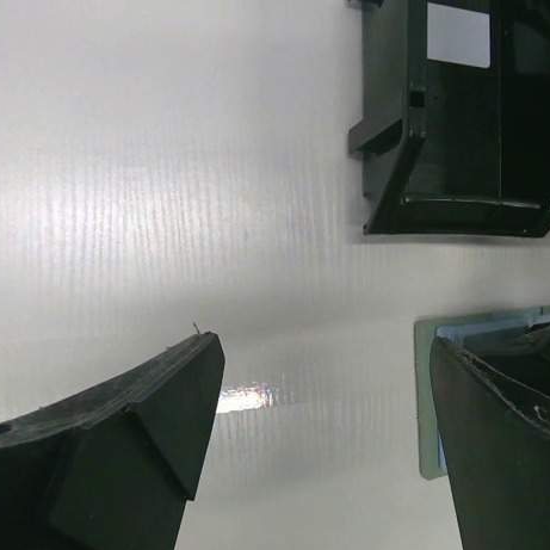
(1) How far forward until the jaws are level with the pale card located at [453, 34]?
Solution: roughly 9.0 inches
(2) I'm aiming for the pale card located at [453, 34]: left or right from here?
Solution: right
